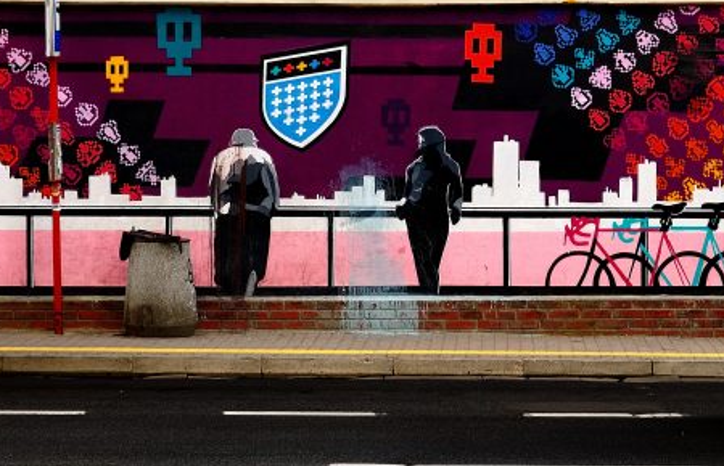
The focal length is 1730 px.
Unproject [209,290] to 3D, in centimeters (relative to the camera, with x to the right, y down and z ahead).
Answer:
(-162, 61, 1855)

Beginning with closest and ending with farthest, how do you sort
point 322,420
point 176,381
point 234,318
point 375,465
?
point 375,465, point 322,420, point 176,381, point 234,318

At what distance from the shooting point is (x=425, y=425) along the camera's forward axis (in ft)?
39.4

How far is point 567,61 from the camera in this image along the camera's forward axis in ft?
60.5

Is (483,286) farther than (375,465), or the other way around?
(483,286)

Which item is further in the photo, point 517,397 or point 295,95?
point 295,95

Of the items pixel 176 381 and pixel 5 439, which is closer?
pixel 5 439

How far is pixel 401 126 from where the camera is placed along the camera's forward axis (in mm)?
18515

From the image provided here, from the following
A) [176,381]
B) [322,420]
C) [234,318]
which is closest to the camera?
[322,420]

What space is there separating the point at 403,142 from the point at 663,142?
278cm

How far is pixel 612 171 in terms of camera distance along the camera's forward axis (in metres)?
18.4

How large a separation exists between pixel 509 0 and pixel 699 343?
13.5ft

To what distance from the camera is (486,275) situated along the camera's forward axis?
725 inches

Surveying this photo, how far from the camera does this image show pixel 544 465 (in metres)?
10.2

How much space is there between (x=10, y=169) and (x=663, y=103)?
7028 mm

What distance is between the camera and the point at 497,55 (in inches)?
726

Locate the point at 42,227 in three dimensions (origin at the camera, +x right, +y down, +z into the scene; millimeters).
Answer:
(-3400, -60, 18550)

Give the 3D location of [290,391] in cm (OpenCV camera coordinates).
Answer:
(-58, 129, 1420)

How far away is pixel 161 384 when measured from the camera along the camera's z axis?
578 inches

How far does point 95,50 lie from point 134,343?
3.66 m

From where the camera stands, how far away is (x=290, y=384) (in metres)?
14.7

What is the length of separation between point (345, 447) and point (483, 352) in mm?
5163

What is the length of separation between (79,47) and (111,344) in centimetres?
378
